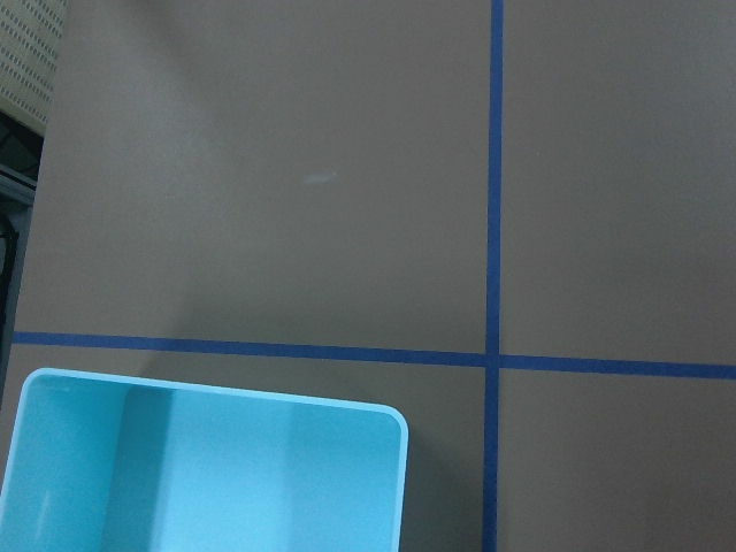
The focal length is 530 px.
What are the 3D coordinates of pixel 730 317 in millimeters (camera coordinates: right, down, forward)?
(266, 29, 389)

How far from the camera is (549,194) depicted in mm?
420

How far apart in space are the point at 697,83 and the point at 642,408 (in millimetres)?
259

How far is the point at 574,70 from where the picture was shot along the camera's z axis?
1.426 feet

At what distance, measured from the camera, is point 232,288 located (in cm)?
43.8

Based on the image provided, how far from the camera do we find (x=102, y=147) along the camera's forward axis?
474 mm

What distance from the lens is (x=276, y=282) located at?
434 millimetres

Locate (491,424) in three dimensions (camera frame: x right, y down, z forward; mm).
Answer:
(92, 109, 396)

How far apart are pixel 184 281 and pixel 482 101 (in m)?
0.288

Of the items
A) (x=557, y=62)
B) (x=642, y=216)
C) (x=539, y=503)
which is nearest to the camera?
(x=539, y=503)

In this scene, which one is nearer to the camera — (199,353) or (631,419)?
(631,419)

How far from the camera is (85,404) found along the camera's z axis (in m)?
0.386

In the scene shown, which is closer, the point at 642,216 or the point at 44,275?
the point at 642,216

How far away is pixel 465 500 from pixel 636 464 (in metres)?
0.125

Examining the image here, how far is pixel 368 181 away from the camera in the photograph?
17.30 inches

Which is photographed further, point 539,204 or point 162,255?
point 162,255

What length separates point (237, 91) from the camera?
0.467m

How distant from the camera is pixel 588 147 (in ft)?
1.387

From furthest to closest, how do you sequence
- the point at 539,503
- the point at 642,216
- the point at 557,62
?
1. the point at 557,62
2. the point at 642,216
3. the point at 539,503

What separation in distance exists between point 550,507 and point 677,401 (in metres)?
0.120

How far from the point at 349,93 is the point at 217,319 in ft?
0.718

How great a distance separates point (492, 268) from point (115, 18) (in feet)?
1.359

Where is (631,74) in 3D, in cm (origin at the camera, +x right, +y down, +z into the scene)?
(21.2, -16.4, 42.9)
